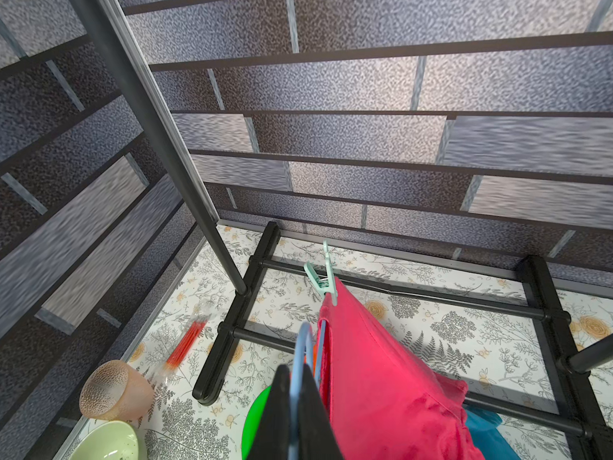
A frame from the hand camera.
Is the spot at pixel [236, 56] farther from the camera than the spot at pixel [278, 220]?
nope
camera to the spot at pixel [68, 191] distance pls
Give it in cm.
~41.3 cm
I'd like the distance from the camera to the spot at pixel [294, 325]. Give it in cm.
~52.5 cm
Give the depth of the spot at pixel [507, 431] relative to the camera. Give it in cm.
~39.9 cm
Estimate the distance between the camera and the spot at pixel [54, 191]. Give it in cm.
~39.5 cm
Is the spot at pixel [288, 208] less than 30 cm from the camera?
nope
